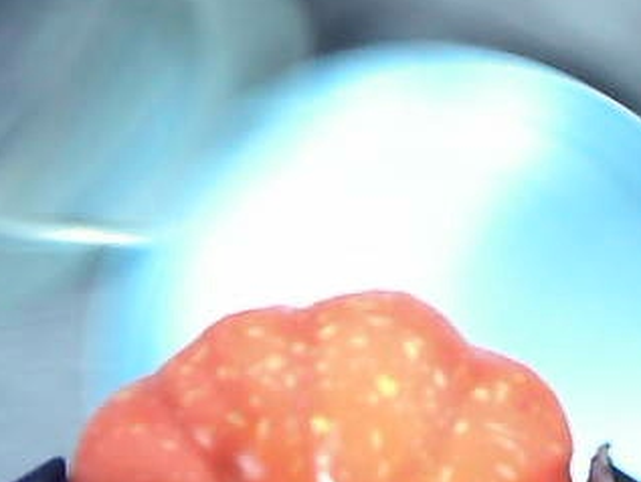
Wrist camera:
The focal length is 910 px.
Q: Let me know the depth of the blue plate at (476, 231). I need it in cm. Reply in plain English.
A: The blue plate at (476, 231) sits 29.9 centimeters from the camera.
Q: Let me know the depth of the spot at pixel (625, 452). I need it in cm. Reply in plain English.
A: The spot at pixel (625, 452) sits 29.3 centimeters from the camera.
Q: Let me know the depth of the spot at pixel (637, 424). I need it in cm. Reply in plain English.
A: The spot at pixel (637, 424) sits 29.3 centimeters from the camera.
Q: Let me know the depth of the spot at pixel (532, 102). I need it in cm. Reply in plain English.
A: The spot at pixel (532, 102) sits 28.2 centimeters from the camera.
Q: Let me know the depth of the spot at pixel (561, 223). I need it in cm. Reply in plain English.
A: The spot at pixel (561, 223) sits 29.5 centimeters from the camera.
Q: Let me know the depth of the spot at pixel (302, 73). I need it in cm. Reply in plain English.
A: The spot at pixel (302, 73) sits 30.5 centimeters from the camera.
